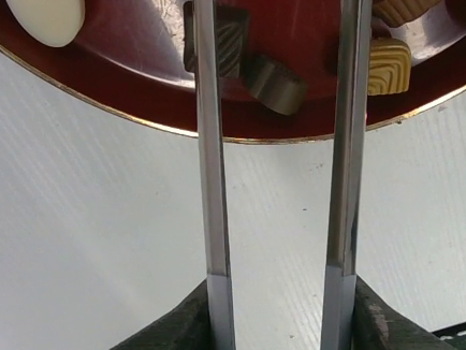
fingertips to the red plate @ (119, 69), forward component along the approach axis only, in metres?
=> About 0.098m.
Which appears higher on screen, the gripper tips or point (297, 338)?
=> The gripper tips.
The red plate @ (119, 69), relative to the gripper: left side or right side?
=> Left.
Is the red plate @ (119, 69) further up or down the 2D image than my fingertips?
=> Up.
